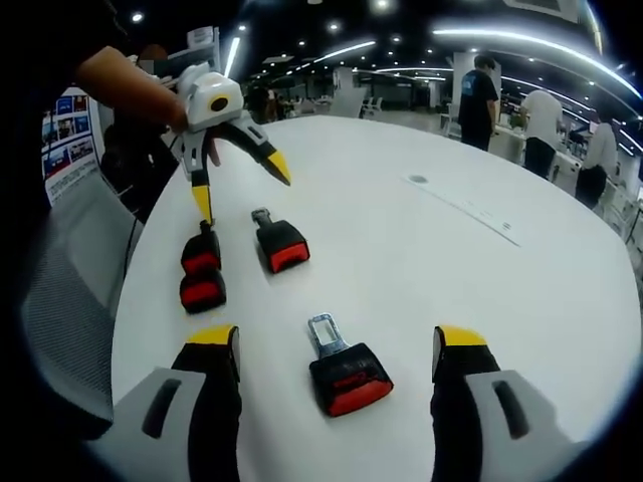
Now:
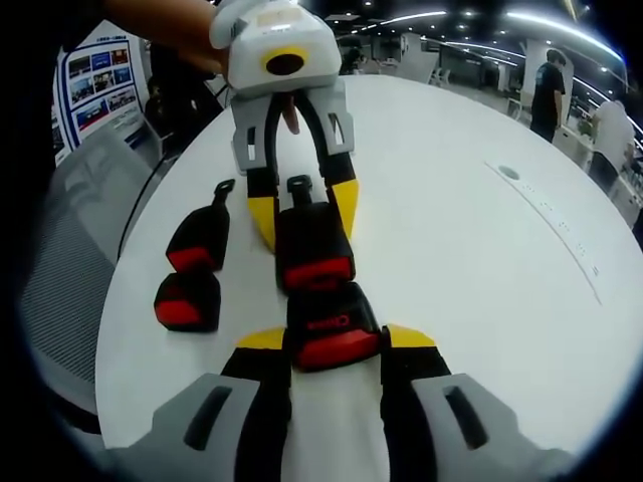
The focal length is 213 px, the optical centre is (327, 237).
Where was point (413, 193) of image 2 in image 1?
[338, 206]
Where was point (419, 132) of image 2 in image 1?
[344, 163]
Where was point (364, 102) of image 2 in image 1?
[300, 145]
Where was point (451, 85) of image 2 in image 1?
[384, 112]
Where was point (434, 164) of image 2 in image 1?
[354, 184]
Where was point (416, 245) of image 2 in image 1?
[342, 233]
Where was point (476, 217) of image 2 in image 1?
[385, 211]
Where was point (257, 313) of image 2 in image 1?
[252, 286]
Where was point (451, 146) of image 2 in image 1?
[369, 168]
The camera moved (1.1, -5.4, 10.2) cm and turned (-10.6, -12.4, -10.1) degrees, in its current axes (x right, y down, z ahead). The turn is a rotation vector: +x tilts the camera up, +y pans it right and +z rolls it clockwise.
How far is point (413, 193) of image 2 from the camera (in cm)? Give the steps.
Match in image 1: (338, 206)
Lens distortion: too large to triangulate
Depth by eye ≈ 21.3 cm
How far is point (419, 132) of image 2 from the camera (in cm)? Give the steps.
Match in image 1: (344, 163)
Lens distortion: too large to triangulate
Depth by eye ≈ 34.3 cm
